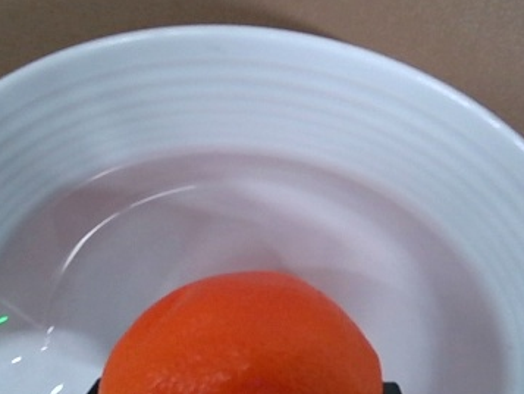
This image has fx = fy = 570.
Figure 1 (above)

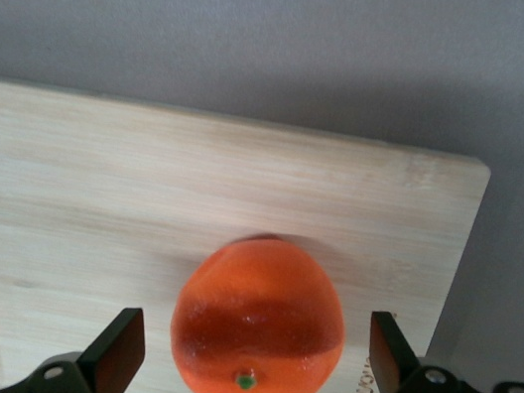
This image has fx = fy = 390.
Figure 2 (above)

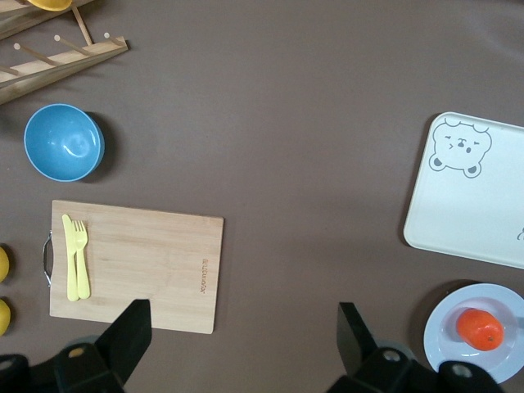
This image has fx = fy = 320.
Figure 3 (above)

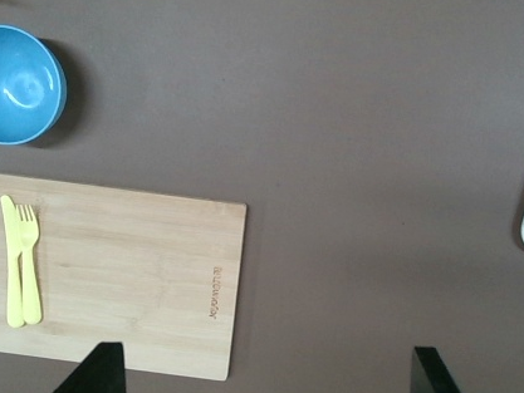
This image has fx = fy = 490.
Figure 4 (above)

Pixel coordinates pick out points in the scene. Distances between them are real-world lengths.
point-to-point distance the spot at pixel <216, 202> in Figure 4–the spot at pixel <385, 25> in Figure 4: 11.8 inches
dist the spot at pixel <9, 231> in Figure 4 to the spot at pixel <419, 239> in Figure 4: 20.5 inches
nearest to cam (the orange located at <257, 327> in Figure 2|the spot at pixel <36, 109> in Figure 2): the orange located at <257, 327> in Figure 2
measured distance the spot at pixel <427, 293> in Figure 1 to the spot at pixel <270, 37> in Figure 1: 3.5 inches
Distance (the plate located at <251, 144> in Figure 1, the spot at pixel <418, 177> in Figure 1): 1.8 inches
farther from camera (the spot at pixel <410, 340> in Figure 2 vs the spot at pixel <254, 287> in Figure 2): the spot at pixel <410, 340> in Figure 2
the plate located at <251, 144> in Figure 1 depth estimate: 6.1 inches
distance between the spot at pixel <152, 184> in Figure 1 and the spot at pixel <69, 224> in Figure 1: 1.1 inches
